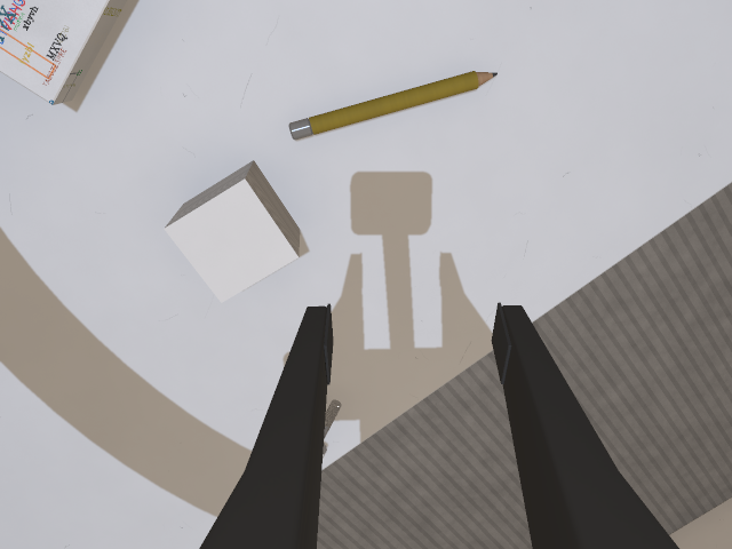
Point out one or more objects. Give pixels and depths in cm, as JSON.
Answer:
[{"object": "pen", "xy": [389, 104], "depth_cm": 33.4}, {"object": "cube", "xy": [236, 232], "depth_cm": 31.2}]

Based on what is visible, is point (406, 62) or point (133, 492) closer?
point (406, 62)

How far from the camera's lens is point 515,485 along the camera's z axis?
1.68 metres

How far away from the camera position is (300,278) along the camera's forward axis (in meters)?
0.38

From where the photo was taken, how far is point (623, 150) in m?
0.37

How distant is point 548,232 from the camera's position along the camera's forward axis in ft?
1.26

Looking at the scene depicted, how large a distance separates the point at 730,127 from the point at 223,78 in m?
0.32

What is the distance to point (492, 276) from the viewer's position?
393 mm

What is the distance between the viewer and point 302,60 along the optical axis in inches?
13.02

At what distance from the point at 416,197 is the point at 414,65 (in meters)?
0.08

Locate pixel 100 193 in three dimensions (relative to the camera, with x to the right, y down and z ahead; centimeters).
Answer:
(-16.0, -4.9, 34.8)

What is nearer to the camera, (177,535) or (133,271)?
(133,271)

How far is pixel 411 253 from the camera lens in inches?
15.00

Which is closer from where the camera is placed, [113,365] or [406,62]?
[406,62]

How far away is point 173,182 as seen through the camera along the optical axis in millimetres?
350

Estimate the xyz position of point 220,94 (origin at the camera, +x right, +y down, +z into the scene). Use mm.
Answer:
(-84, -104, 334)

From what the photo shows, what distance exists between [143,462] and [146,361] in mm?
85

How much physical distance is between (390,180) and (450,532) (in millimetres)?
1615
